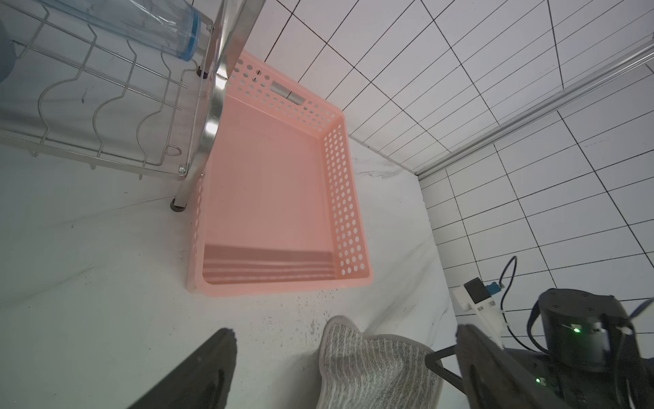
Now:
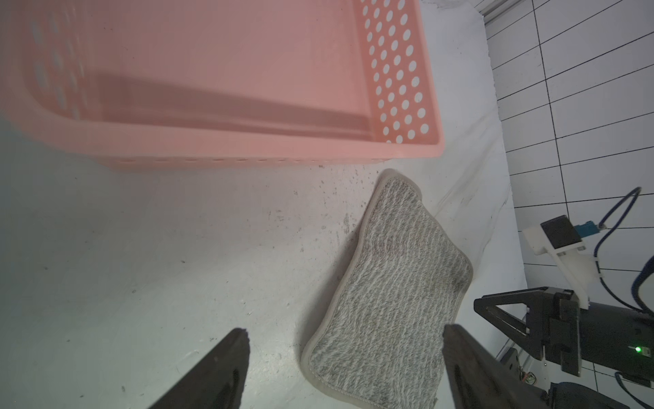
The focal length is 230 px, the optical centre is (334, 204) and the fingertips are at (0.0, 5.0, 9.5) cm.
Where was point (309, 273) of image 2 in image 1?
[284, 363]
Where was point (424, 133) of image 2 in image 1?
[362, 269]
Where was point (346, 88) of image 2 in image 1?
[319, 236]
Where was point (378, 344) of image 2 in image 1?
out of view
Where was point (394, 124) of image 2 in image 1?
[346, 260]
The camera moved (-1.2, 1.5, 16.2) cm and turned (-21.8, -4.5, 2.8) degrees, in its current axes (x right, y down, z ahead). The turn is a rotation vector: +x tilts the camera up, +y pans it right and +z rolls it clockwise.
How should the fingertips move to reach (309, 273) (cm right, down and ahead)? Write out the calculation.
Same point in image 1: (284, 363)
Lens distortion: small, but non-square pixels can throw off triangulation
Depth by eye ~ 20.9 cm
Right of the camera ~ -2.3 cm
Down from the camera ~ 5.8 cm
From the fingertips = (right, down, depth) - fingertips = (-2.3, 5.8, 20.9) - (0.0, 5.0, 9.5) = (-2.3, 0.8, 11.4) cm
Between the fingers? no
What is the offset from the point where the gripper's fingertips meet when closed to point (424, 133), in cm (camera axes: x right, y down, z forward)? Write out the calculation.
Same point in image 1: (362, 269)
Lens distortion: small, but non-square pixels can throw off triangulation
Depth by eye ~ 22.9 cm
Right of the camera ~ 8.9 cm
Down from the camera ~ -6.6 cm
From the fingertips = (right, down, depth) - fingertips = (8.9, -6.6, 22.9) - (0.0, 5.0, 9.5) = (8.9, -11.6, 13.4) cm
Between the fingers? no
